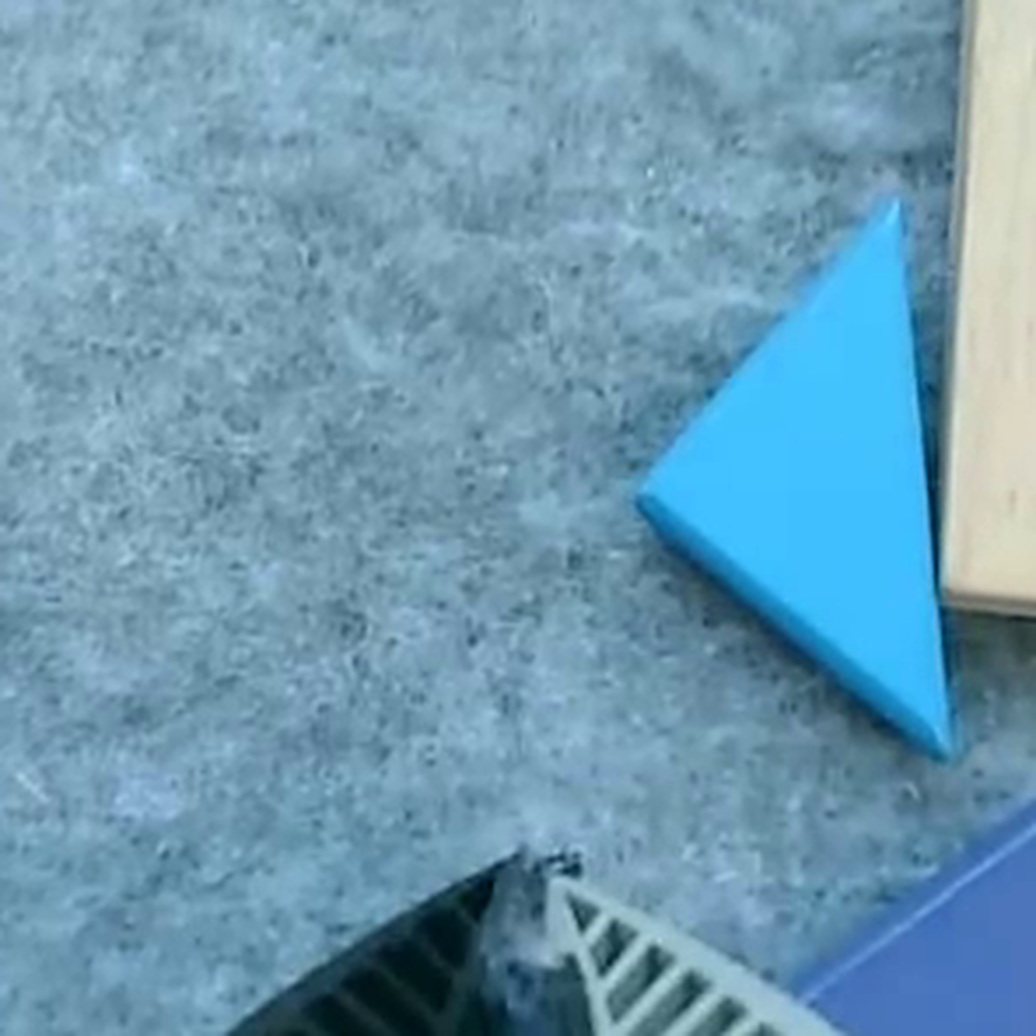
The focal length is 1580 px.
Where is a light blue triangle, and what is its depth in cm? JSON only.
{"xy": [796, 491], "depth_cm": 12.7}
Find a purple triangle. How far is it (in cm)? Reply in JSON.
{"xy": [1027, 992], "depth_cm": 12.0}
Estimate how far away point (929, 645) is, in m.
0.125
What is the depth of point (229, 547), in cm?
14.0
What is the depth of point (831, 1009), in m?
0.121
